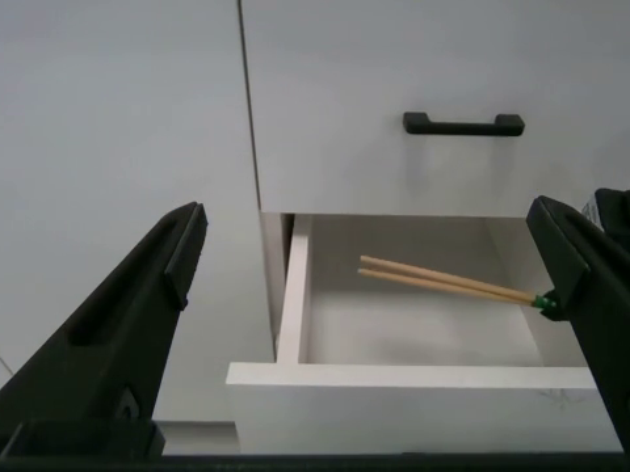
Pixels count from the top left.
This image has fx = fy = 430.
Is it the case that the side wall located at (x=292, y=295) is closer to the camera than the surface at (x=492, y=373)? no
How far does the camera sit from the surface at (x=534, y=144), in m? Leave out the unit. 0.385
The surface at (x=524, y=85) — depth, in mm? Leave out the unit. 353
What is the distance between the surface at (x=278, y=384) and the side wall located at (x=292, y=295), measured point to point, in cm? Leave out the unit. 11.5
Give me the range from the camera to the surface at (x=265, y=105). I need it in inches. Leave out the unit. 14.5
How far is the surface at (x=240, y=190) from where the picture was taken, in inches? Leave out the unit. 16.5
